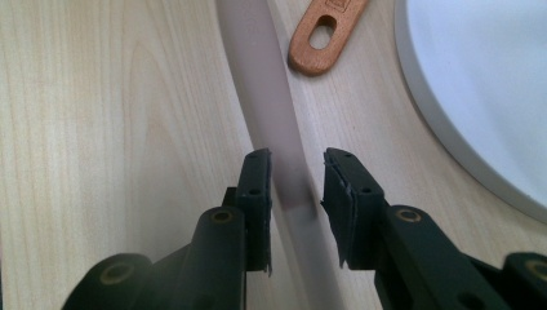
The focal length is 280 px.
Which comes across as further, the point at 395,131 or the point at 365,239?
the point at 395,131

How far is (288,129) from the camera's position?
125 mm

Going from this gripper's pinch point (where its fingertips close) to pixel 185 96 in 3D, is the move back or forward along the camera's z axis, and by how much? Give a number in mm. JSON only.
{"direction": "forward", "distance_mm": 19}

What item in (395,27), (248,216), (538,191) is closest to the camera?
(248,216)

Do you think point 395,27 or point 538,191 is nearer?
point 538,191

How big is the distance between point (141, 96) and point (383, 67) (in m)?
0.118

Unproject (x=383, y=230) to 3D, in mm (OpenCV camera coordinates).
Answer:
(28, 19, 70)

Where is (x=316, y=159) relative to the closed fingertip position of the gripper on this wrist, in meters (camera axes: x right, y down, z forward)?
(0.011, -0.006, 0.013)

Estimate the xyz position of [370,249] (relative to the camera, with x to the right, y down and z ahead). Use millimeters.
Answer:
(27, 26, 76)

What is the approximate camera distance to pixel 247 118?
0.130 metres

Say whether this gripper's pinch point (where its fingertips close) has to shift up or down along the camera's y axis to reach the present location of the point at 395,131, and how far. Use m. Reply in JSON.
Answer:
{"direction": "up", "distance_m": 0.019}

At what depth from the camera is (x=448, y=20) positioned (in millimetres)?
132

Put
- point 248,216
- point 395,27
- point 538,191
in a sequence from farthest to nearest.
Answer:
point 395,27, point 538,191, point 248,216

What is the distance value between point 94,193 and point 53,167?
0.075ft

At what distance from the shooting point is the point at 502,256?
120 mm

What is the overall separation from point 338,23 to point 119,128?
0.113 m

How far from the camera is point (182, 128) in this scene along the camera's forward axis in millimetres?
129

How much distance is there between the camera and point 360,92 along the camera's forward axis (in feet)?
0.441

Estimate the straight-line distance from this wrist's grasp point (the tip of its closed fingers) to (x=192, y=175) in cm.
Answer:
4.6

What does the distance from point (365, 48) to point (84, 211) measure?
151 millimetres

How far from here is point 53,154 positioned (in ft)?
0.409

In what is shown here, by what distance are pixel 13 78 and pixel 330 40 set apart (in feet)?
0.495

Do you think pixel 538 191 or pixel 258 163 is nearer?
pixel 258 163

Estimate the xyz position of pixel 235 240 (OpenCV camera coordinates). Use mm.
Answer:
(-8, 19, 61)

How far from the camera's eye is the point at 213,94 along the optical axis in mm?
132

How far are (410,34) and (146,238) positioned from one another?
0.150 m

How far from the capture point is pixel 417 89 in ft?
0.430
